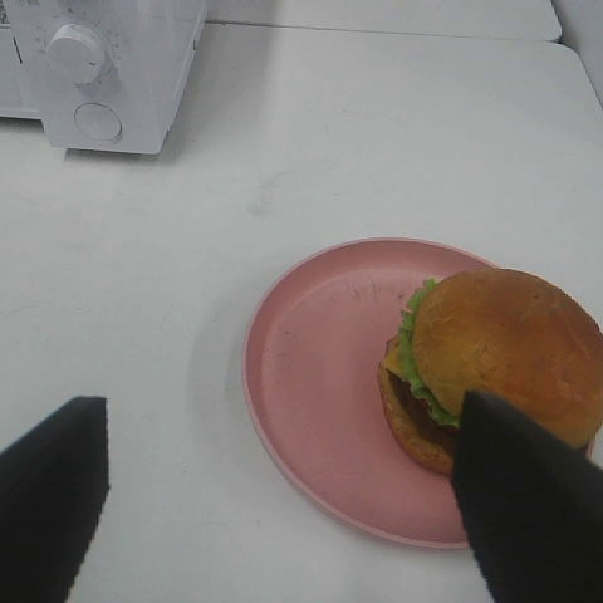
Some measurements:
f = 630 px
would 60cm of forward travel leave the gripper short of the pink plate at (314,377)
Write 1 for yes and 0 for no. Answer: 0
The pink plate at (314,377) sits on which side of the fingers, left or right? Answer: Right for the pink plate at (314,377).
